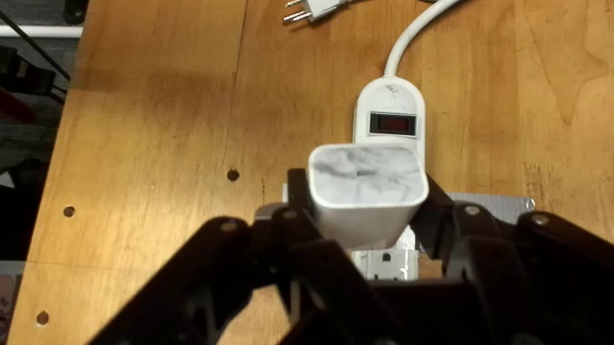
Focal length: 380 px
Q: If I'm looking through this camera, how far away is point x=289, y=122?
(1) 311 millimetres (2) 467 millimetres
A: 1
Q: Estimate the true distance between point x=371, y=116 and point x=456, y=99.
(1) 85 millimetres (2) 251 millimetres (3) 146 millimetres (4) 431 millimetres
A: 1
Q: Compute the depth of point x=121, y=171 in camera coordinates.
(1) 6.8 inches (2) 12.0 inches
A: 2
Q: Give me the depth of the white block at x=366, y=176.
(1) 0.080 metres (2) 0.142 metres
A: 2
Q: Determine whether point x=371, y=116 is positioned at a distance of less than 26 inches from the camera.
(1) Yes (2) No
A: 1
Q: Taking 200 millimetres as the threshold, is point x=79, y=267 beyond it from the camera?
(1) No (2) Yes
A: 2
